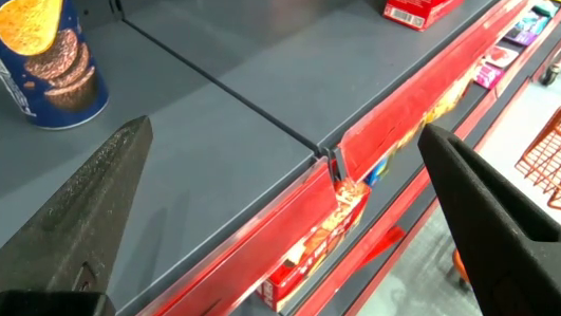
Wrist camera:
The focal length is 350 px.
The z-distance from the camera to the point at (264, 173) is 24.1 centimeters.
The z-distance from the camera to the point at (315, 37) is 34.0 centimeters.
The z-distance from the camera to the point at (451, 164) is 10.8 centimeters.
The z-distance from the camera to the point at (312, 4) is 38.5 centimeters.
The z-distance from the camera to the grey shelf board seen at (237, 82) is 29.4 centimeters.
The z-distance from the camera to the point at (479, 262) is 9.5 centimeters.
Looking through the camera, the point at (39, 282) is about 6.5 centimeters away.
